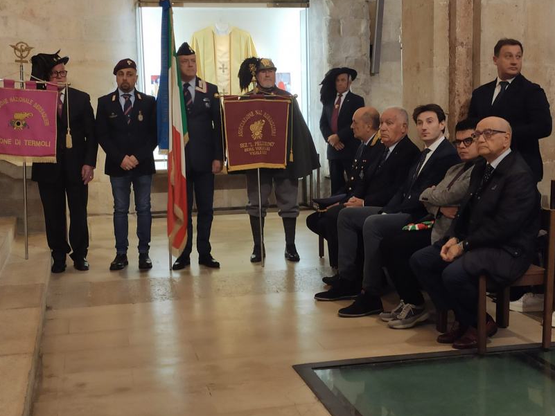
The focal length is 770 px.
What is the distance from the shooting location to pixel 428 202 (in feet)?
14.8

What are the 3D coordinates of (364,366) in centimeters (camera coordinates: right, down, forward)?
(43, 78, 381)

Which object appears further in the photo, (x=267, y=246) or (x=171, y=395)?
(x=267, y=246)

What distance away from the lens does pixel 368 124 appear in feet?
18.1

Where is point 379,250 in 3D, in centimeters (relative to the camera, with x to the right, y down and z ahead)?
(63, 26, 476)

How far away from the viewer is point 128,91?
240 inches

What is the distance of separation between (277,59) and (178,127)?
4117 mm

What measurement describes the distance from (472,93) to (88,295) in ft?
10.2

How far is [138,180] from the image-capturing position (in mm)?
6170

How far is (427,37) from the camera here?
5.81 meters

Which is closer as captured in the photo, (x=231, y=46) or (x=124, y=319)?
(x=124, y=319)

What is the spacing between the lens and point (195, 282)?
5724 mm

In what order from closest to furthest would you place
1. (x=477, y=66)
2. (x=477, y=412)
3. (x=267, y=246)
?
(x=477, y=412) → (x=477, y=66) → (x=267, y=246)

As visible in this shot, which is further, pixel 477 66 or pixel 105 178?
pixel 105 178

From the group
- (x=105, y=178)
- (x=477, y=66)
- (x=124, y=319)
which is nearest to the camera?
(x=124, y=319)

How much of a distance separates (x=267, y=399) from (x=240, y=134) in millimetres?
3038

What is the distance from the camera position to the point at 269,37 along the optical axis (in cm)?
970

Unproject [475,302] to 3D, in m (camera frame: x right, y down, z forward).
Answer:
(1.06, 0.51, 4.11)

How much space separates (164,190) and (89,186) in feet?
2.96

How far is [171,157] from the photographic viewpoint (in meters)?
5.93

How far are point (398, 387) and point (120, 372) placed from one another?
1.35 m

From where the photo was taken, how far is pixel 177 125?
5.91m

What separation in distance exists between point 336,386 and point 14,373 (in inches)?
56.1
